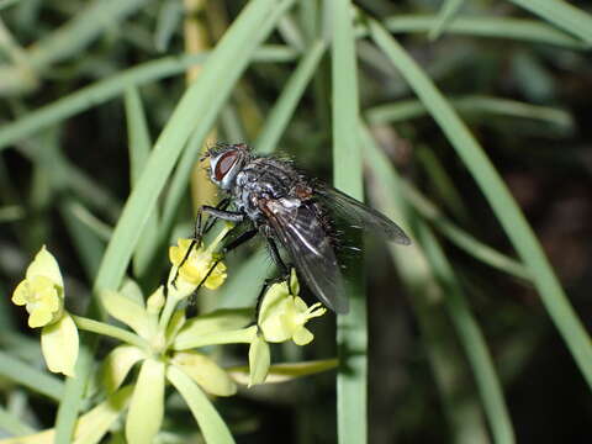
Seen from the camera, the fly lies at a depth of 0.069 m.
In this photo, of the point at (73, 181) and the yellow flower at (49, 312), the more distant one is the point at (73, 181).
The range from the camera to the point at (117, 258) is 0.057 m.
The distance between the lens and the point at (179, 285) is 0.059 m.
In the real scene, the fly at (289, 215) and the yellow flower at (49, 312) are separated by 0.019 m, point to point.
